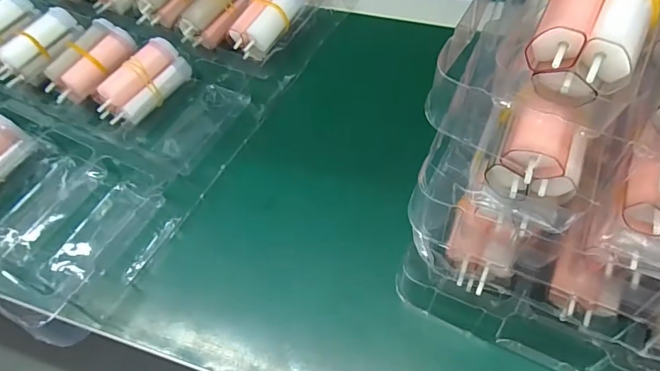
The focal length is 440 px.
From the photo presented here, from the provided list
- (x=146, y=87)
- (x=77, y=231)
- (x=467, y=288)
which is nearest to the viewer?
(x=467, y=288)

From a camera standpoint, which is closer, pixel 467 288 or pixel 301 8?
pixel 467 288

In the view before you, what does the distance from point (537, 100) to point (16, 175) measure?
12.87 inches

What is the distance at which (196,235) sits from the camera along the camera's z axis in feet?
0.919

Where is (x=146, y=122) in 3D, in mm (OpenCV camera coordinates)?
(-135, -47, 331)

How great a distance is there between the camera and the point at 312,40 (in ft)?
1.181

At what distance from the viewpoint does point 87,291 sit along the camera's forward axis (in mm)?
257

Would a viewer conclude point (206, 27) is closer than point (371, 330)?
No

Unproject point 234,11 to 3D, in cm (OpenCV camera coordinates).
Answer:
(-7.8, -14.2, 36.1)

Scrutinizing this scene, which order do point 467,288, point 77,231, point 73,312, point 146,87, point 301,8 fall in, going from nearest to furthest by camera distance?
point 467,288 < point 73,312 < point 77,231 < point 146,87 < point 301,8

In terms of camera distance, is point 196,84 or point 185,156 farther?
point 196,84

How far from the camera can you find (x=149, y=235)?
10.99 inches

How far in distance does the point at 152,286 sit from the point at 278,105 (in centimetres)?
15.1

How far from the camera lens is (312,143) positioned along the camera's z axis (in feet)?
1.037

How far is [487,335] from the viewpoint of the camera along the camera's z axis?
0.736ft

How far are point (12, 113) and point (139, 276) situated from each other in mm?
162

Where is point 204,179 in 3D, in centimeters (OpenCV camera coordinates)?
(-8.3, -0.4, 29.7)

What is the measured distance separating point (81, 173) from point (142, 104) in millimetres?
62

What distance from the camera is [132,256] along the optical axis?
10.67 inches

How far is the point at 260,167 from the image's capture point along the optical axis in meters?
0.302

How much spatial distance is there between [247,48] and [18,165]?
17.6 cm

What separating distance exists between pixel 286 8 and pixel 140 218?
0.190 meters

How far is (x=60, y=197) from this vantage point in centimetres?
30.1
